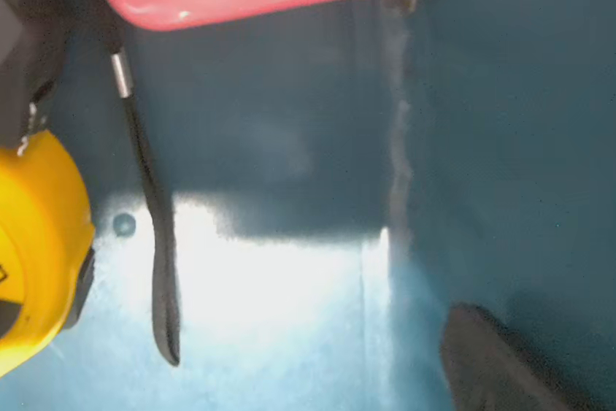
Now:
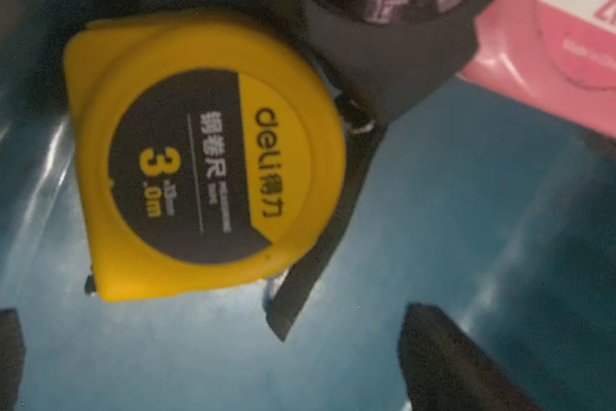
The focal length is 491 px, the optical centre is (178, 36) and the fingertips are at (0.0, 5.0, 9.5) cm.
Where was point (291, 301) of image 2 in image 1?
[161, 325]
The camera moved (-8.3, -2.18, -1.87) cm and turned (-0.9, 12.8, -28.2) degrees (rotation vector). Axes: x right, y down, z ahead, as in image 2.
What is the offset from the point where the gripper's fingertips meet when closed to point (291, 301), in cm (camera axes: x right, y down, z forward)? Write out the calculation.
Match in image 1: (161, 325)
Lens distortion: small
Without the rotation = (161, 325) rotated by (0.9, -12.8, 28.2) degrees = (-90, 262)
Parallax in x = -90 − 291 = -381 px
Pixels from centre = -90 − 178 = -268 px
Depth = (focal length × move right − pixels from centre × move ahead) ÷ parallax = (491 × (-8.3) − (-268) × (-1.87)) ÷ (-381) = (-4075.3 − 501.16) ÷ (-381) = -4576.46 ÷ (-381) = 12.0 cm
Right of the camera ≈ 2.7 cm
Down from the camera ≈ 6.0 cm
Offset = (right, down, depth) − fingertips = (2.7, 6.0, 12.0) − (0.0, 5.0, 9.5) = (2.7, 1.0, 2.5) cm
Would closing now pinch that exact spot? no
